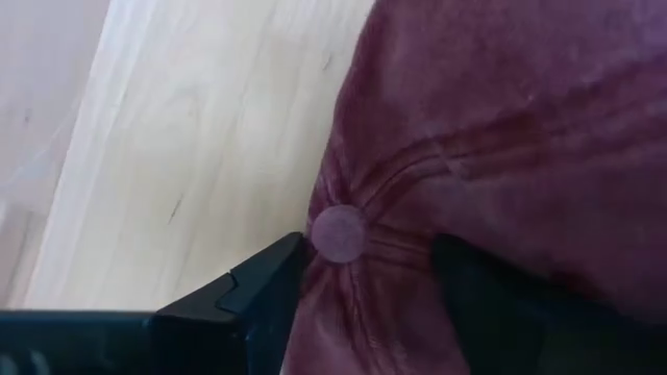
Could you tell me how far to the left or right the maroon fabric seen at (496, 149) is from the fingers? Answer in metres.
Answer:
0.031 metres to the right
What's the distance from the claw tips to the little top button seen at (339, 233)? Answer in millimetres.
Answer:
17 millimetres
